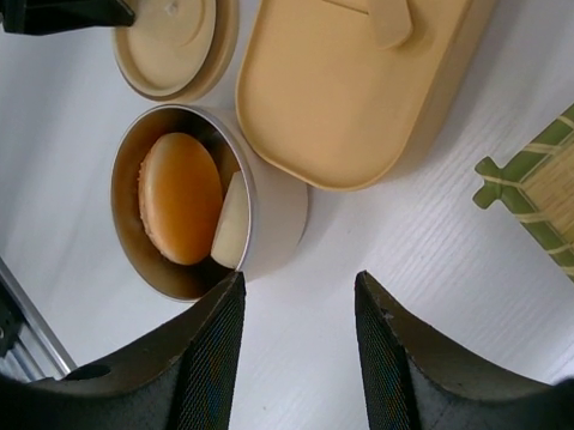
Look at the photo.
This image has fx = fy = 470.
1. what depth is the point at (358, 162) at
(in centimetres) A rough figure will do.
Roughly 22 cm
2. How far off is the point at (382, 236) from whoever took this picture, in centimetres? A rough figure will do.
Roughly 27 cm
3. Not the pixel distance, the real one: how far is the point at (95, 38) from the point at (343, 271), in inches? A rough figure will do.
Roughly 11 in
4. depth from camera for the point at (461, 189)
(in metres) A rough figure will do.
Roughly 0.24 m
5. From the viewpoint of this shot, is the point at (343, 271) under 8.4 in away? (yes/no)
No
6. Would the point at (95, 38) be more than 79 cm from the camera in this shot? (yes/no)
No
